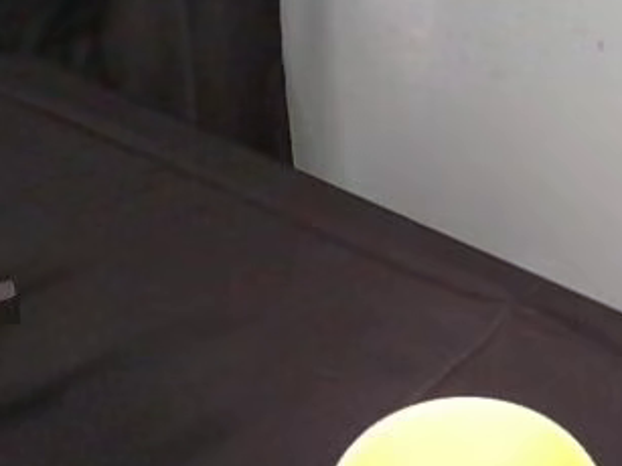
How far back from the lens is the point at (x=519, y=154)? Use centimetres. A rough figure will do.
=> 77 cm
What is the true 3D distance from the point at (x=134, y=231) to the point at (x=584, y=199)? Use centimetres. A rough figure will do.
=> 42 cm
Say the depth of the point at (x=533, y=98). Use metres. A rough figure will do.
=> 0.74 m
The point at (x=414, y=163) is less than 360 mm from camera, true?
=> no
